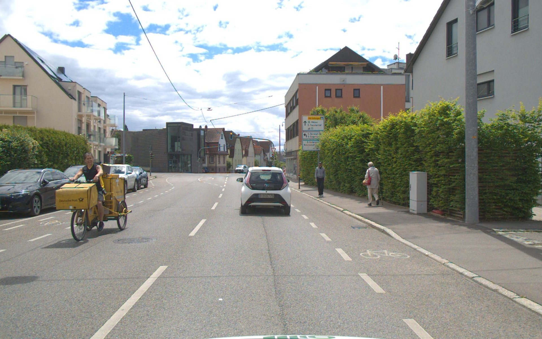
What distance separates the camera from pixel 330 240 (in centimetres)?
964

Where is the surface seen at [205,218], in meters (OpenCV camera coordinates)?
(-2.03, 1.44, 13.29)

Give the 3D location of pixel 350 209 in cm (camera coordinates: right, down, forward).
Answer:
(264, 142, 1598)

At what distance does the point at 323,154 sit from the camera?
28.0 metres

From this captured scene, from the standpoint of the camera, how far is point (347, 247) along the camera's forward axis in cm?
881

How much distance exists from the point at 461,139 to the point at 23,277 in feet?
33.1

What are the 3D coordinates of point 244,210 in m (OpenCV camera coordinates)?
(-0.94, 1.29, 14.10)

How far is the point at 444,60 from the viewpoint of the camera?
2316 cm

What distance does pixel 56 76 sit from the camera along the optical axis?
48747 mm

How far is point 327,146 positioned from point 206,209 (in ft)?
35.8

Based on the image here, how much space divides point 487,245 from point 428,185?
5179 millimetres

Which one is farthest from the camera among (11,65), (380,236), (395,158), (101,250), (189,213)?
(11,65)

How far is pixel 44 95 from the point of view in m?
43.0

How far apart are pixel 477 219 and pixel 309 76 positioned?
3730cm

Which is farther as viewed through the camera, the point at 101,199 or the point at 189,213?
the point at 189,213

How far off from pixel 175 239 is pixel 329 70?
43.3 metres

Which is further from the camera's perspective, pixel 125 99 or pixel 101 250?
pixel 125 99

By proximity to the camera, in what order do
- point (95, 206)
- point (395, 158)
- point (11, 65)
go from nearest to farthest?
point (95, 206) < point (395, 158) < point (11, 65)

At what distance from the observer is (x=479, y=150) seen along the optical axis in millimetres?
11713

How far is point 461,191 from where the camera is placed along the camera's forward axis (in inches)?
464

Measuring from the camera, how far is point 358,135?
19942mm

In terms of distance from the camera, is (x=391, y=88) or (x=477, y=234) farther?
(x=391, y=88)

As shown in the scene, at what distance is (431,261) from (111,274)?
507 cm
